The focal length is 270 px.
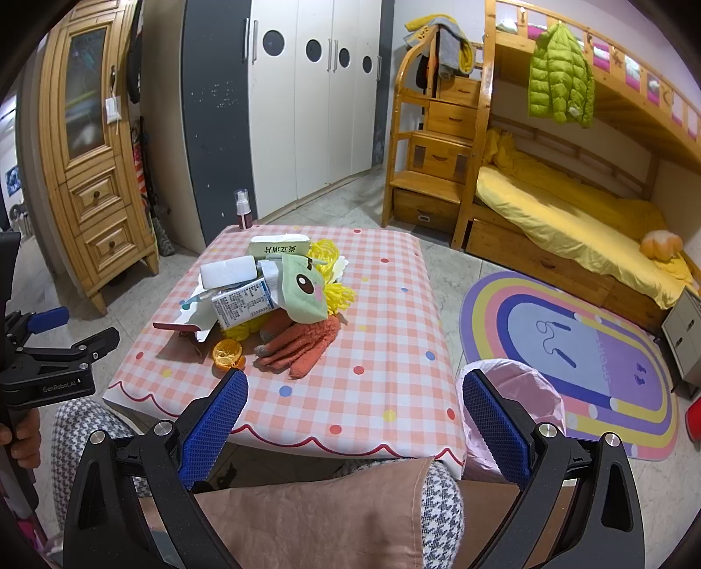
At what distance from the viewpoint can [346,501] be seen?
0.586 feet

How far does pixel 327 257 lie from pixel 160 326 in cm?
25.0

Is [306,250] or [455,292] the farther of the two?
[455,292]

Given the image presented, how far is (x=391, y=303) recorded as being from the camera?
0.406m

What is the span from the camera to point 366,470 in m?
0.214

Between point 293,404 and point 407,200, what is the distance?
145.1 cm

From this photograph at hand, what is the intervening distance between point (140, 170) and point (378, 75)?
2.100m

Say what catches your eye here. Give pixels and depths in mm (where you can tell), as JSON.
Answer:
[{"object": "checked table", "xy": [386, 377], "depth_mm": 304}, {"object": "bunk bed", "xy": [570, 210], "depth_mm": 1244}, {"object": "milk carton", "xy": [243, 304], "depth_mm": 282}, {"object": "orange peel", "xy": [227, 352], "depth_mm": 292}, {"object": "white foam block", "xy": [228, 272], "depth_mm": 289}, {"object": "rainbow rug", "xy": [592, 350]}]

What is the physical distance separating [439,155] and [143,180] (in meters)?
1.724

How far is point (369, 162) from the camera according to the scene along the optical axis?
2386 millimetres

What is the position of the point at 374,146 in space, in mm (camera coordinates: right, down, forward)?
(198, -1477, 2348)

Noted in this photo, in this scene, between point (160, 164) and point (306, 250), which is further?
point (160, 164)

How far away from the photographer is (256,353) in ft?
0.969

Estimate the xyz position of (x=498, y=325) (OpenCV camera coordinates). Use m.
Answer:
(0.574, 0.111, 0.965)

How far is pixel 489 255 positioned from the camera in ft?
4.285

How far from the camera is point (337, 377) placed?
0.991ft

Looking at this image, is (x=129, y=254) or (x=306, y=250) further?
(x=129, y=254)

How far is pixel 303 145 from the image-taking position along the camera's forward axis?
4.986 ft
